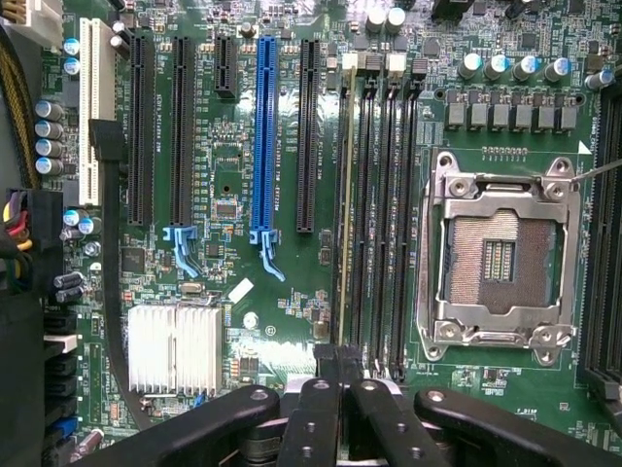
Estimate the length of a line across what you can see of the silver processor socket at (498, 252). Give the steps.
Actual size ≈ 8.3 cm
Edge pixels: (493, 345), (503, 175)
Apparent size = √((503 - 493)² + (345 - 175)²) = 170 px
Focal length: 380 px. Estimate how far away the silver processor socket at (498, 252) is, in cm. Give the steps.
Distance from the camera = focal length · actual size / apparent size = 380 · 8.3 / 170 = 18.6 cm
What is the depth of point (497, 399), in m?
0.194
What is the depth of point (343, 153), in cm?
18.7
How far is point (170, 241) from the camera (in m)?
0.195
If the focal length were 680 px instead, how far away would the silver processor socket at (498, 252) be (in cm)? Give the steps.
Distance from the camera = focal length · actual size / apparent size = 680 · 8.3 / 170 = 33.2 cm
